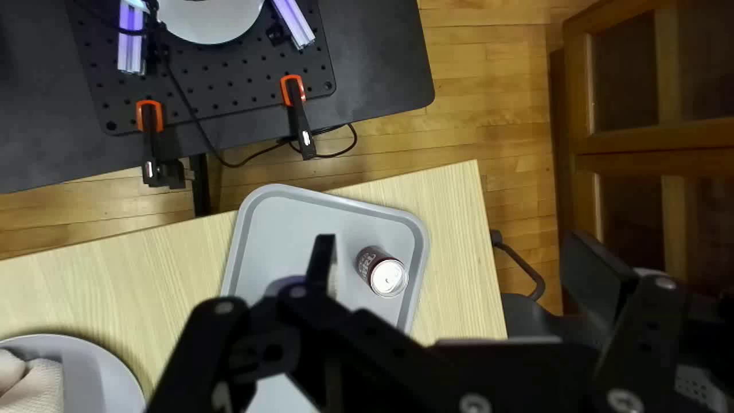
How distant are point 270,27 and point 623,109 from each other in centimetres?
112.5

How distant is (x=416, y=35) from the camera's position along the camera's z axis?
629 mm

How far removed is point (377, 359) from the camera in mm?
82

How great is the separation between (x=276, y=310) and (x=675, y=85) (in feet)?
4.33

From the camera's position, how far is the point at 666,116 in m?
1.12

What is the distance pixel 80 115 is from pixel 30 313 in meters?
0.28

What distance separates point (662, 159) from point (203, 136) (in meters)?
1.16

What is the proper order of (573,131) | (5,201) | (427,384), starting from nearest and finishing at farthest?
1. (427,384)
2. (5,201)
3. (573,131)

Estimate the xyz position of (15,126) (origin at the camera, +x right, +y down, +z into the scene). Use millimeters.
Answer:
(-436, -92, 514)

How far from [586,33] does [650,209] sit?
0.59 m

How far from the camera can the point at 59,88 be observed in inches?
20.54

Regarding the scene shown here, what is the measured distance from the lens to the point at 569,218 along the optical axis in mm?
1505

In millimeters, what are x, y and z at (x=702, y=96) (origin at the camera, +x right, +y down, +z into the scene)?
(812, -258, 1027)

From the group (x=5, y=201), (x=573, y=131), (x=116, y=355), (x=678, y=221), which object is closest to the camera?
(x=116, y=355)

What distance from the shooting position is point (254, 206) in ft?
2.06

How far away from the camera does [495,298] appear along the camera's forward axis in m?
0.74

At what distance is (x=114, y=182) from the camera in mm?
1250

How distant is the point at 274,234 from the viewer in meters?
0.64

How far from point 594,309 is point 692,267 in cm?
122.2

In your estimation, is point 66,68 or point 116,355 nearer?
point 66,68

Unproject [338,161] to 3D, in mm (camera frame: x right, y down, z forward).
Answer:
(-106, -131, 1366)

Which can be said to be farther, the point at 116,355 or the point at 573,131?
the point at 573,131
